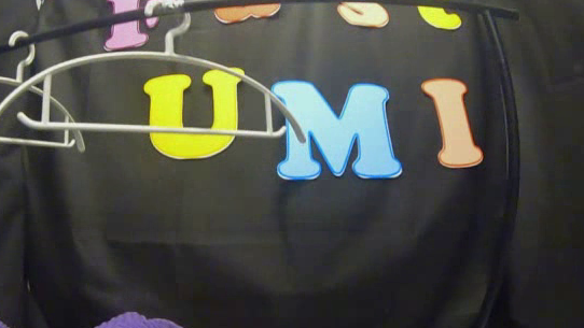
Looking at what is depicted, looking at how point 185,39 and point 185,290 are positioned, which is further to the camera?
point 185,39

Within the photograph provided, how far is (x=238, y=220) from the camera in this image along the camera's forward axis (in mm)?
882

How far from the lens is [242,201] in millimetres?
895

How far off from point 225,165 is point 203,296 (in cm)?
40.5

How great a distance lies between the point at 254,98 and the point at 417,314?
85.9cm

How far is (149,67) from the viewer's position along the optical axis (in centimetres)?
103.4

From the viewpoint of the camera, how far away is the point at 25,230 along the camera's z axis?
2.830 feet

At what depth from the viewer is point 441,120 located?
3.132 feet

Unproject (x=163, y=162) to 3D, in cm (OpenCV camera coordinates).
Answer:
(-35.6, -0.4, 91.7)

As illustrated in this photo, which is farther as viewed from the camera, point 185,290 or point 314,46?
point 314,46

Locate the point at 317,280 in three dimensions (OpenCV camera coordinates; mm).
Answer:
(83, 334, 864)

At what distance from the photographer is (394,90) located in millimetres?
985

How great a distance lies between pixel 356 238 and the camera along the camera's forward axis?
889 mm

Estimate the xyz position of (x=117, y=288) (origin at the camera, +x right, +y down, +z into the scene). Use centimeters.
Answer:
(-46.2, 40.4, 82.0)

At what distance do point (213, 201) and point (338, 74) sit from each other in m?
0.552

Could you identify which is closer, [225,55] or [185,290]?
[185,290]

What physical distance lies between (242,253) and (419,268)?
502 millimetres

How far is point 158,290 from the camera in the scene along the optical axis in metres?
0.828

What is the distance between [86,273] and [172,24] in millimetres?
986

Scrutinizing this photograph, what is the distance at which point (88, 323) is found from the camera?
79.0 cm

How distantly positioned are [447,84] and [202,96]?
2.524 feet
